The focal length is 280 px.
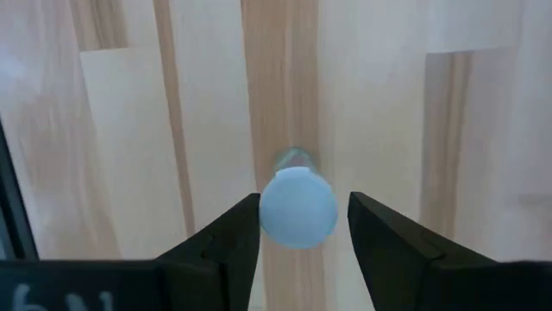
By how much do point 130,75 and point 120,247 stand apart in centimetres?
10.2

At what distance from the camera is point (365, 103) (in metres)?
0.140

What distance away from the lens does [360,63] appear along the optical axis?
136mm

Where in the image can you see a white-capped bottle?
(297, 206)

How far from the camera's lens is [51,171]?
16.0 centimetres

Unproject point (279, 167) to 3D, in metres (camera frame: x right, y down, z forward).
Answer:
(0.000, 0.005, 0.146)

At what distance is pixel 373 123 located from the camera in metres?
0.142

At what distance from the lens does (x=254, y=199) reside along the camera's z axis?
96 mm

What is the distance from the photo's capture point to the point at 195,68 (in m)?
0.142

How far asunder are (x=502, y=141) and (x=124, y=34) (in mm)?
198

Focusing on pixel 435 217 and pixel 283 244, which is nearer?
pixel 283 244

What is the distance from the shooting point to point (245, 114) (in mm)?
145

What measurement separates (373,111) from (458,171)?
0.055 meters

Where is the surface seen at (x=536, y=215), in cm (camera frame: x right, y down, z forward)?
(13.7, 3.1, 14.7)

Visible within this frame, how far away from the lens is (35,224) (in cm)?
17.0

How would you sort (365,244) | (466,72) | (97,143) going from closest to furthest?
(365,244) < (466,72) < (97,143)

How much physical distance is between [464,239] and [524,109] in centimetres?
7.3
